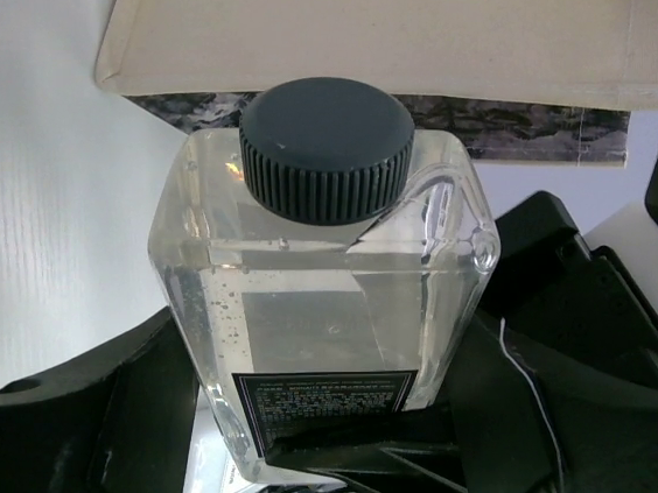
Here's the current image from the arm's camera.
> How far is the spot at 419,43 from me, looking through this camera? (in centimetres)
Roughly 23.7 cm from the viewpoint.
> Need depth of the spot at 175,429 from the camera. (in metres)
0.109 m, roughly.
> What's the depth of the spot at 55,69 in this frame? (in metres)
It's 0.251 m away.
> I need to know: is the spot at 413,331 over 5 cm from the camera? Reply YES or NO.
YES
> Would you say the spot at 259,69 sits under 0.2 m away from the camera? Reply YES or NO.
NO
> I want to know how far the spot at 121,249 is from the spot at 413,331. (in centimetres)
Best guess: 25.6 cm.
